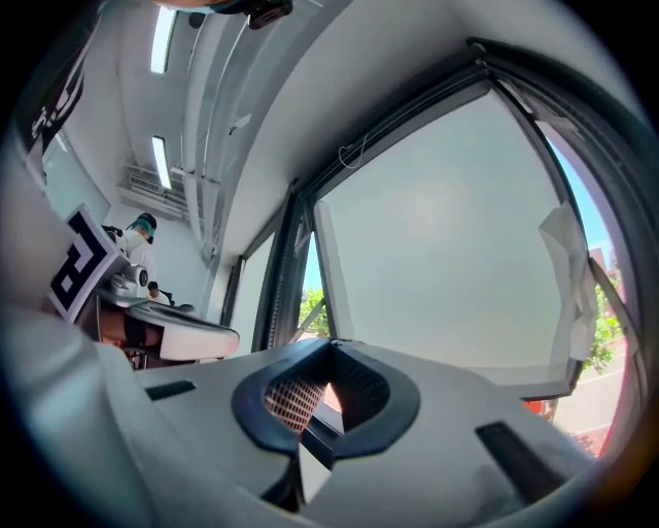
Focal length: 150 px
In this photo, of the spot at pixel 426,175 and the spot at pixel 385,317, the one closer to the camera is the spot at pixel 426,175.
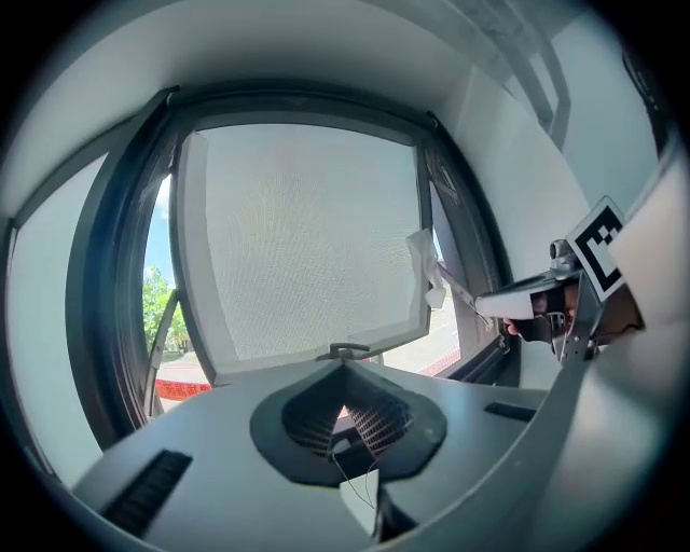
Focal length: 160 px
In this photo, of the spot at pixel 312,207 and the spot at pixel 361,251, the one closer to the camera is the spot at pixel 312,207.
